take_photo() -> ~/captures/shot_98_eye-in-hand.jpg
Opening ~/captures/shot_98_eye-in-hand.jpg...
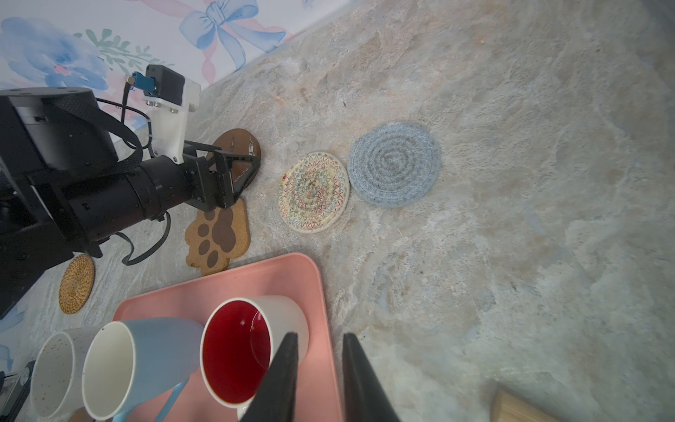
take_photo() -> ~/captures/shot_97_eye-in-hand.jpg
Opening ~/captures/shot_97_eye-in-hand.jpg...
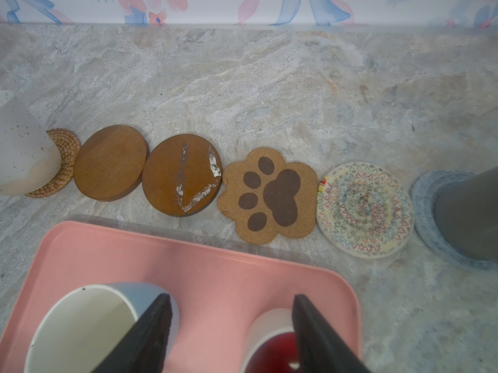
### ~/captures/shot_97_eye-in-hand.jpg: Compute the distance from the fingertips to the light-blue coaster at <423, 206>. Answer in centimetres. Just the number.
26.3

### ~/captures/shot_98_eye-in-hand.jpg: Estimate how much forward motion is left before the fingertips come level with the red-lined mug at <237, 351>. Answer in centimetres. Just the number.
11.1

